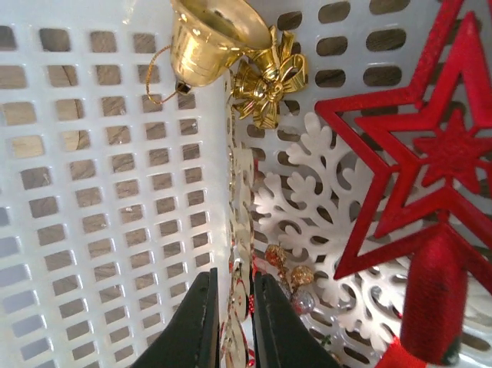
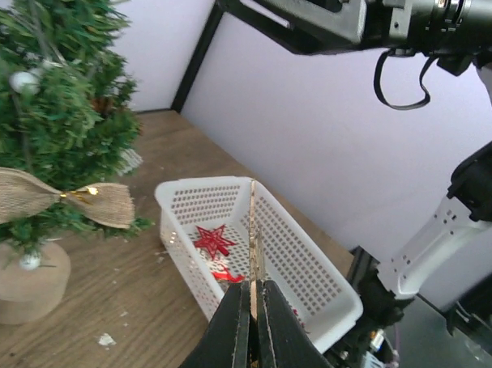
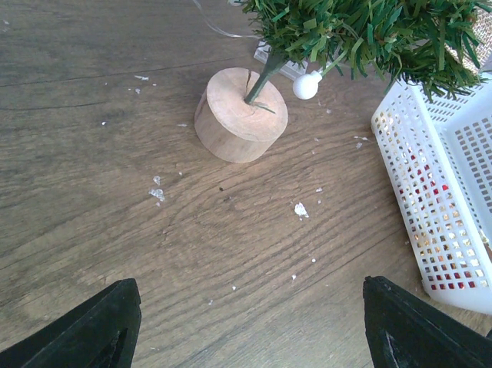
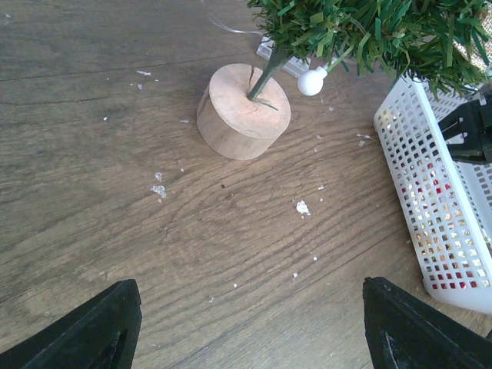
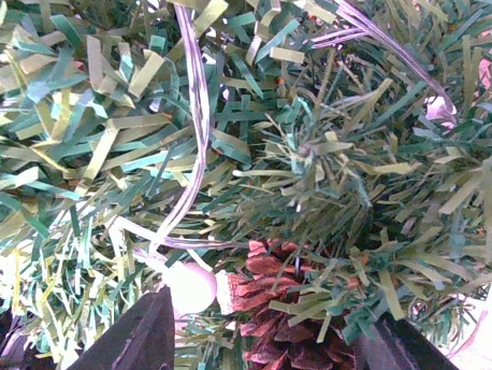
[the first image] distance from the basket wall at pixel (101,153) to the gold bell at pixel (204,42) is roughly 54 mm
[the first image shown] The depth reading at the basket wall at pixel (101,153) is 106 mm.
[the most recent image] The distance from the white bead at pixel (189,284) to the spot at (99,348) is 60 mm.
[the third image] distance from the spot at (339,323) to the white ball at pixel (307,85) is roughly 255 mm
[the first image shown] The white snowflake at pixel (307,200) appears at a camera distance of 112 mm.
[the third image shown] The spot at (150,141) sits 310 mm from the camera.
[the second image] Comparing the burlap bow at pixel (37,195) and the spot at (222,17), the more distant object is the spot at (222,17).
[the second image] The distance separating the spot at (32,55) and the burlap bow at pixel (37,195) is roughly 104 mm.
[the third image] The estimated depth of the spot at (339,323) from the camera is 318 mm.
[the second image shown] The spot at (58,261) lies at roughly 409 mm from the camera.
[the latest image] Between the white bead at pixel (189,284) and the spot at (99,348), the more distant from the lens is the white bead at pixel (189,284).
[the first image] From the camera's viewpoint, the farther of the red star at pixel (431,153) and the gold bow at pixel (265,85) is the gold bow.
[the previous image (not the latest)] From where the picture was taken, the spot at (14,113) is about 262 mm away.
